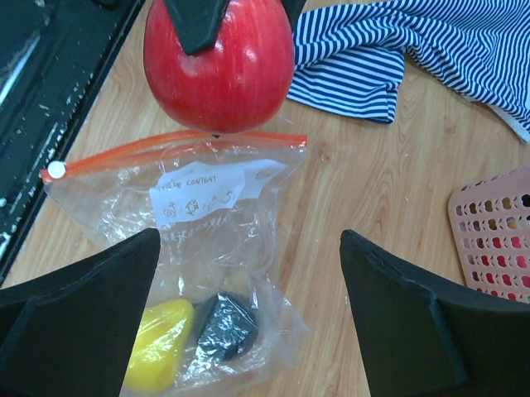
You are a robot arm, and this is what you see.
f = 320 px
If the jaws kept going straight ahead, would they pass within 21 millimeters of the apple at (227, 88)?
No.
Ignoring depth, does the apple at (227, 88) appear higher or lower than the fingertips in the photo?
Higher.
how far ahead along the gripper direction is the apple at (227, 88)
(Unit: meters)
0.04
